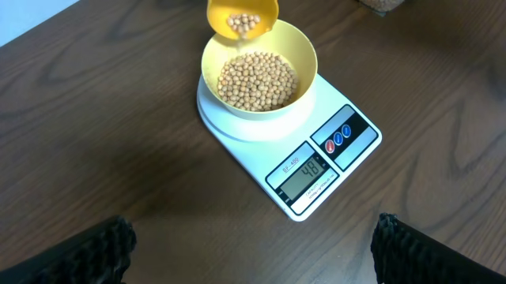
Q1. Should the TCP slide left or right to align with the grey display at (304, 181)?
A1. Right.

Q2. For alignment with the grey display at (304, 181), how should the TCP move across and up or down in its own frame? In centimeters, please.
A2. Right by 5.5 cm / down by 9.1 cm.

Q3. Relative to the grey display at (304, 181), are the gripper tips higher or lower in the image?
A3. Lower.

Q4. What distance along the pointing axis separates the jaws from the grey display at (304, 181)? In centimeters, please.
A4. 16.6 cm.

